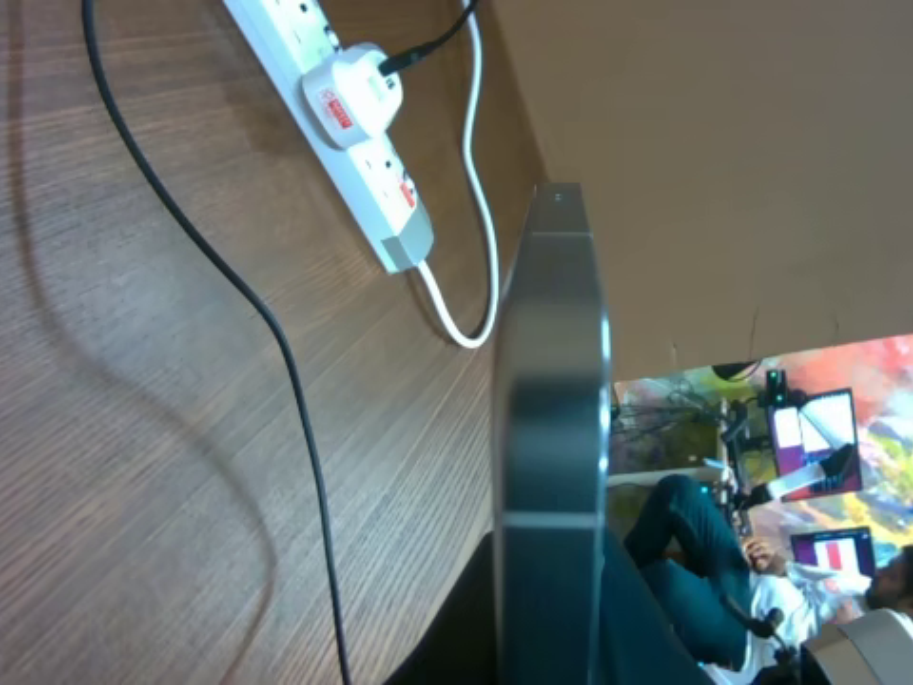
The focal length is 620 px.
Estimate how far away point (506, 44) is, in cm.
76.8
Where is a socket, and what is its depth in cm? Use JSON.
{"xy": [288, 31], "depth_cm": 35.9}
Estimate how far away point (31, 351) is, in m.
0.23
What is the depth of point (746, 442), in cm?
257.5
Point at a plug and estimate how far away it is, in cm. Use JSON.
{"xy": [354, 96], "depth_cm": 36.2}
